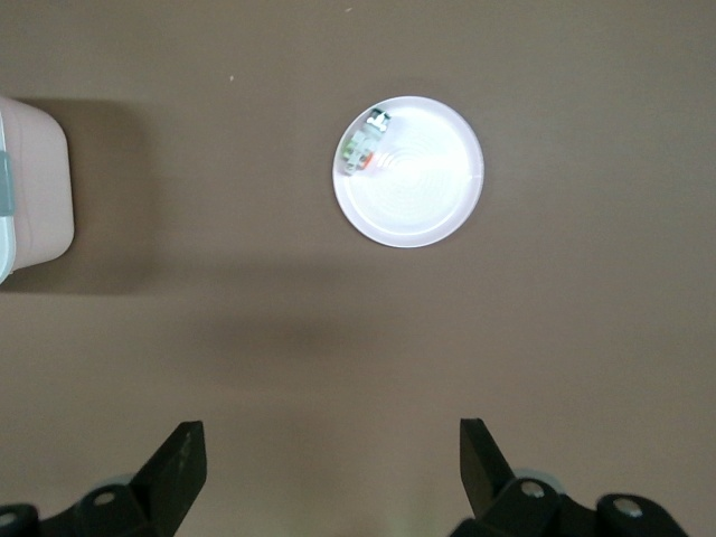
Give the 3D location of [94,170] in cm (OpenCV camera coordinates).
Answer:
(-35.6, -13.4, 57.5)

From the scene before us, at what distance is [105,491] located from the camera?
0.10 meters

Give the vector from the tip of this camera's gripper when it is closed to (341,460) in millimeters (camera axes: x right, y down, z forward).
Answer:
(-16, 213, 456)

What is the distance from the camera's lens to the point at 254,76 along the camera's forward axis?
548 millimetres

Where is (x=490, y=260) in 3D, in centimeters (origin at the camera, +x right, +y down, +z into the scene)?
(17.1, -1.3, 56.9)

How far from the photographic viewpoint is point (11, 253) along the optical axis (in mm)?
447

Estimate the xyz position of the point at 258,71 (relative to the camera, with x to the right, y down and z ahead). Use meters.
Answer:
(-0.129, -0.253, 0.547)

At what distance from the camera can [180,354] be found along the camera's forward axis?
0.61 metres

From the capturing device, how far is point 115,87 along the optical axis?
1.830ft

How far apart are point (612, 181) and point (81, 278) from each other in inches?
28.44

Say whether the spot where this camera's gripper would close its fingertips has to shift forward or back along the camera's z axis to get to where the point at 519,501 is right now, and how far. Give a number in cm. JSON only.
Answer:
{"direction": "back", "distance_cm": 6.4}

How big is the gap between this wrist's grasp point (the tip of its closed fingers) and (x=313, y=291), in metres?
0.43

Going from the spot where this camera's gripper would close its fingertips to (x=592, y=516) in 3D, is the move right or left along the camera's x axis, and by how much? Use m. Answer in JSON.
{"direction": "right", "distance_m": 0.065}

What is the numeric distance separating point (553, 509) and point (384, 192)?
1.597 ft

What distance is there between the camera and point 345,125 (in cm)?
55.2

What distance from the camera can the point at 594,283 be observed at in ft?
1.86

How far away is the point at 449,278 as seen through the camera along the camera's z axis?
0.57m

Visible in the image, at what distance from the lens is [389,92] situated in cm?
54.4

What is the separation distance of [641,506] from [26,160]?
605 mm

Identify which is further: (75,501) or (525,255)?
(75,501)

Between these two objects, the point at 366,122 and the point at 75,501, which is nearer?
the point at 366,122

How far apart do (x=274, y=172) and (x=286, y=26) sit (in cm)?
18.1

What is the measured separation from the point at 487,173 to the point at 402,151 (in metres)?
0.11

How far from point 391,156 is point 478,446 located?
18.44 inches
